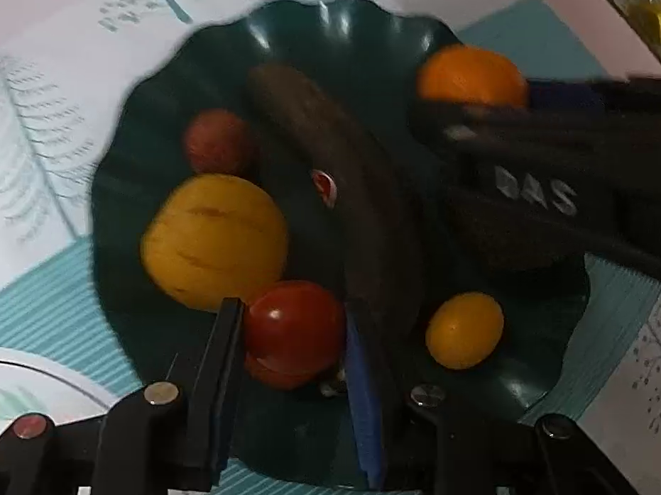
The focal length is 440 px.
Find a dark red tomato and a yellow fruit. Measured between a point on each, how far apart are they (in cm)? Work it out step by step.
Dark red tomato: pixel (295, 325), depth ≈ 10.8 cm
Yellow fruit: pixel (216, 242), depth ≈ 14.1 cm
Difference in the image plane ≈ 3.1 cm
Depth difference = 14.1 − 10.8 = 3.3 cm
Straight-line distance = √(difference in the image plane² + depth difference²) = √(3.1² + 3.3²) = 4.5 cm
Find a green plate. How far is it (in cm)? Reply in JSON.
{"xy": [362, 53], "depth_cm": 22.6}
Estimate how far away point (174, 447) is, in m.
0.07
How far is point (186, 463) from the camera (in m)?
0.06
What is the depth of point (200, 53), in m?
0.20
